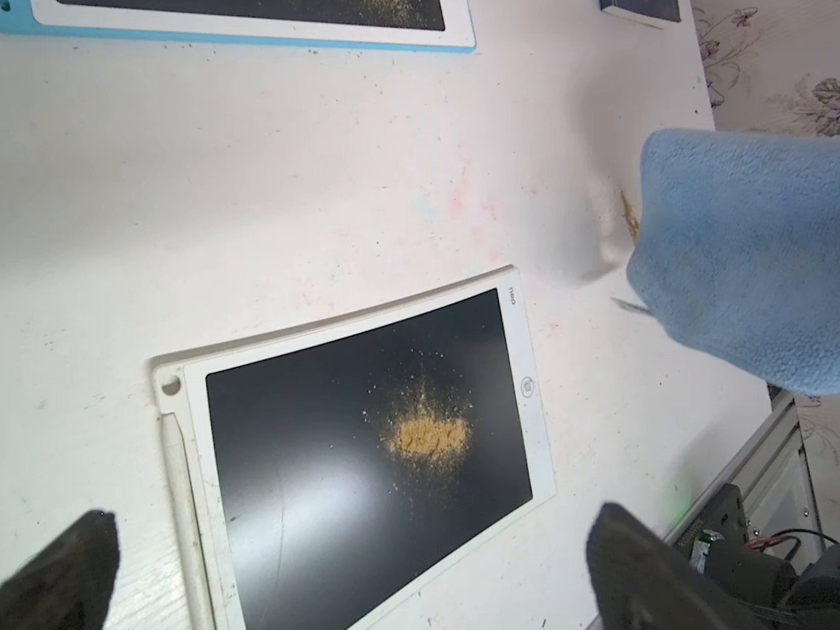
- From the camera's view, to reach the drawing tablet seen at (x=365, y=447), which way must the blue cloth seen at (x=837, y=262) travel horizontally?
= left
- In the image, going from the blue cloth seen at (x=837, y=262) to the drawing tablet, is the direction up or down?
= down
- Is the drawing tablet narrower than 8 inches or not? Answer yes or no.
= yes
